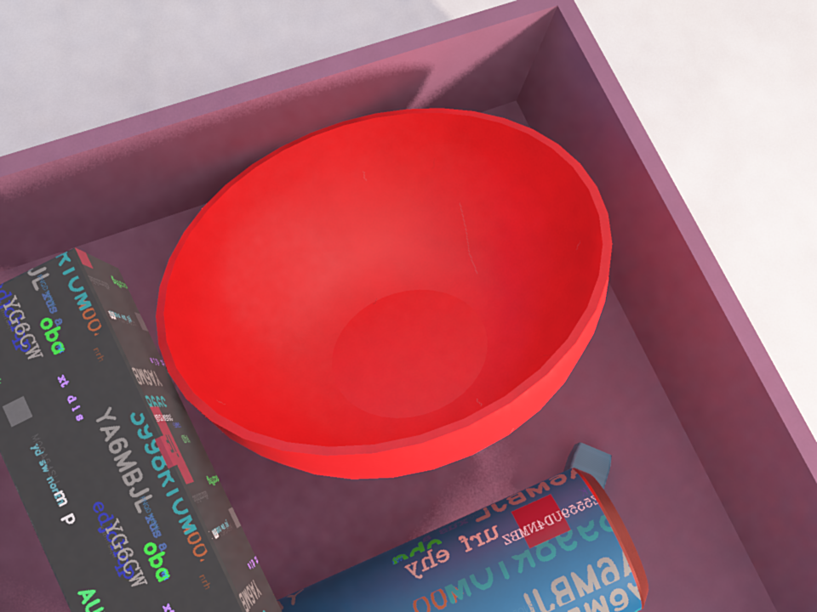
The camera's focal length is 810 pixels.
What distance separates the point at (316, 529) from the camera? Give it in mm. Reply in plain English.
Roughly 326 mm from the viewpoint.

What distance separates the point at (726, 100) from the camera? Give it in mm. Reply in plain English.
Roughly 412 mm from the viewpoint.

What distance separates the point at (18, 263) from the camera? Give it in mm. Reply in plain English.
Roughly 343 mm from the viewpoint.

